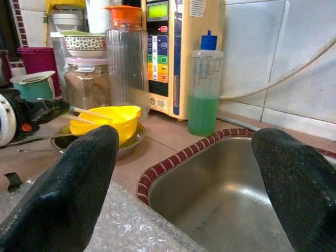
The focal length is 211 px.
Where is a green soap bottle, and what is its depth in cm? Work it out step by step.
Location: (203, 86)
Endpoints: (202, 136), (209, 31)
Size in the image = sqrt((209 - 202)^2 + (136 - 31)^2) = 105 px
Actual size: about 20.5 cm
Distance from the camera = focal length * actual size / size in the image = 211 * 20.5 / 105 = 41.2 cm
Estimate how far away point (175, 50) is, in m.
0.429
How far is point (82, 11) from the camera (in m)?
0.747
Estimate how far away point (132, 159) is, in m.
0.352
